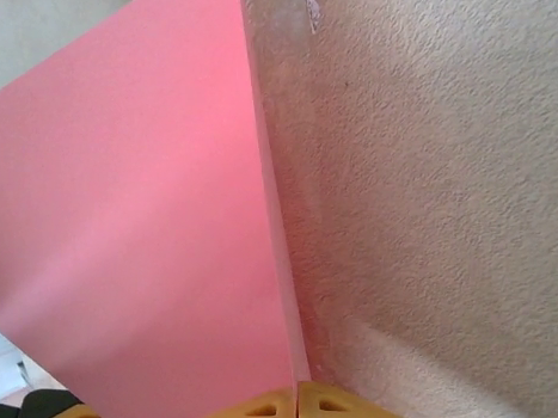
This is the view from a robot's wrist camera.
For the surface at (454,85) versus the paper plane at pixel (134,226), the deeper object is the paper plane at pixel (134,226).
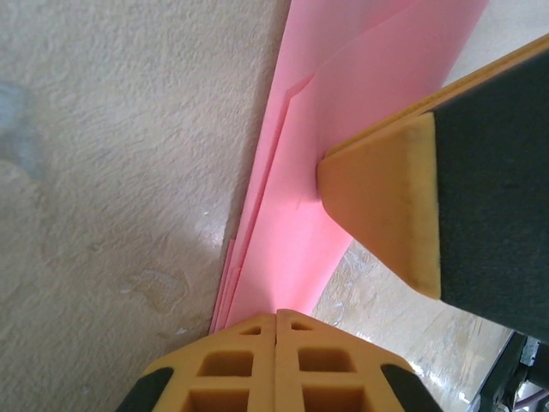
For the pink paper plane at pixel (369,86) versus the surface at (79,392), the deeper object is the pink paper plane at pixel (369,86).
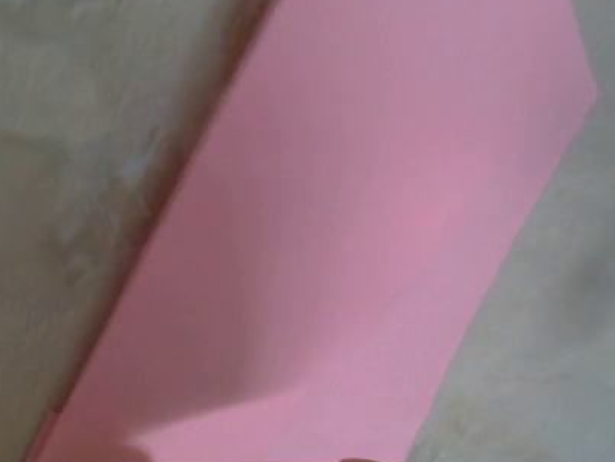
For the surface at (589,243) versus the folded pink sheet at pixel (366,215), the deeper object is the surface at (589,243).
